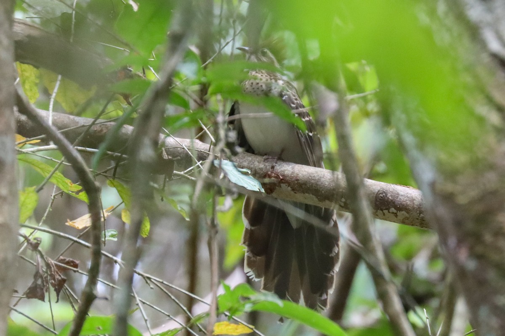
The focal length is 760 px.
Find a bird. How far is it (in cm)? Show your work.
Location: (273, 220)
Opposite edges: (259, 48), (302, 303)
Size in pixels = √((302 − 259)² + (303 − 48)²) = 259 px
True size ≈ 45.0 cm
Depth = focal length × true size ÷ size in pixels = 760 × 45.0 ÷ 259 = 132.0 cm
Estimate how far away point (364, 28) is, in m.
0.667
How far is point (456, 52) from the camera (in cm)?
69.6
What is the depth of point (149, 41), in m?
0.841
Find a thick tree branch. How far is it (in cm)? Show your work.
Location: (283, 185)
Opposite edges: (17, 116), (422, 209)
Size in pixels = √((422 − 17)² + (209 − 116)²) = 416 px
True size ≈ 62.3 cm
Depth = focal length × true size ÷ size in pixels = 760 × 62.3 ÷ 416 = 113.8 cm
